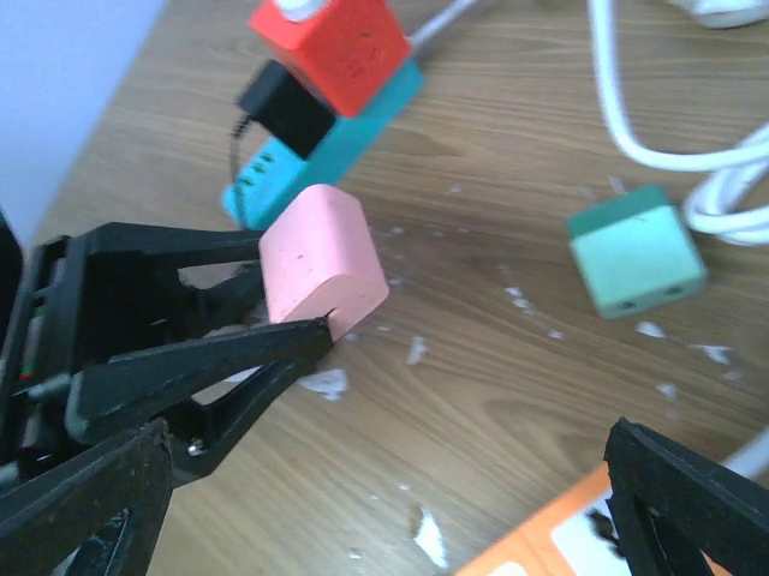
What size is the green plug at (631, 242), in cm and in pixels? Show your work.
Actual span ≈ 4.7 cm
Edges: (614, 199), (657, 305)
Apparent span = √((657 − 614)² + (305 − 199)²) = 114 px
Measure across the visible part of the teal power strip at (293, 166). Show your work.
Actual span ≈ 15.7 cm
Edges: (225, 211), (420, 85)
Apparent span = √((420 − 225)² + (211 − 85)²) = 232 px
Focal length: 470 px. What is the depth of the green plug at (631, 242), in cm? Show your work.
Depth = focal length × actual span ÷ apparent span = 470 × 4.7 ÷ 114 = 19.4 cm
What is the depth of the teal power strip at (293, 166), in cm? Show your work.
Depth = focal length × actual span ÷ apparent span = 470 × 15.7 ÷ 232 = 31.8 cm
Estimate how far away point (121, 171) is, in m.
0.500
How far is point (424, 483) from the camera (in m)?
0.225
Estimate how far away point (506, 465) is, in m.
0.210
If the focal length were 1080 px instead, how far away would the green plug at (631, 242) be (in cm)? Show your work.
Depth = focal length × actual span ÷ apparent span = 1080 × 4.7 ÷ 114 = 44.5 cm
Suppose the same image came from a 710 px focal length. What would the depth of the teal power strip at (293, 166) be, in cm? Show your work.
Depth = focal length × actual span ÷ apparent span = 710 × 15.7 ÷ 232 = 48.0 cm
